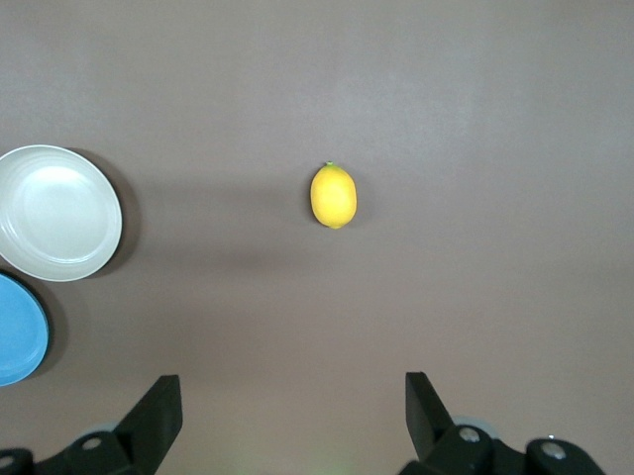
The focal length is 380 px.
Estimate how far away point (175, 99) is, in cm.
52.9
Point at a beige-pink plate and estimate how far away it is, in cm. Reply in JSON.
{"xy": [58, 212], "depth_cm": 54.8}
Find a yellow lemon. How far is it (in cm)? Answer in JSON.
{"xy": [333, 196], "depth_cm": 51.1}
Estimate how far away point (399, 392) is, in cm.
62.9
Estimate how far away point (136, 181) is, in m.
0.552
